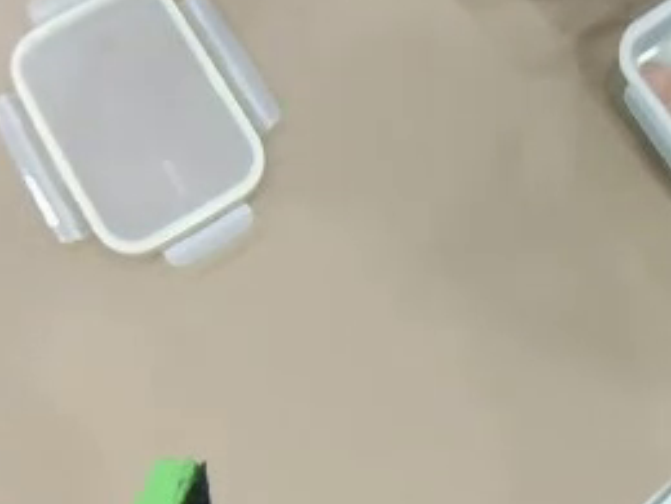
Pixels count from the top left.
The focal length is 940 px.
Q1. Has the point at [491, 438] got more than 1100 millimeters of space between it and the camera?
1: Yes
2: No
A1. 2

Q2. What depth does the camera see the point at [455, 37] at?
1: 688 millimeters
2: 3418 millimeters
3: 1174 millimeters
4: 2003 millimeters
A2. 1

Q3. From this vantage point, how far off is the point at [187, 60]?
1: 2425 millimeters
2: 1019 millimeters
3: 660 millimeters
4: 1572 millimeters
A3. 3

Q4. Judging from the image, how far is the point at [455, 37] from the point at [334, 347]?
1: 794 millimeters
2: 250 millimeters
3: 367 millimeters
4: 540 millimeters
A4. 2

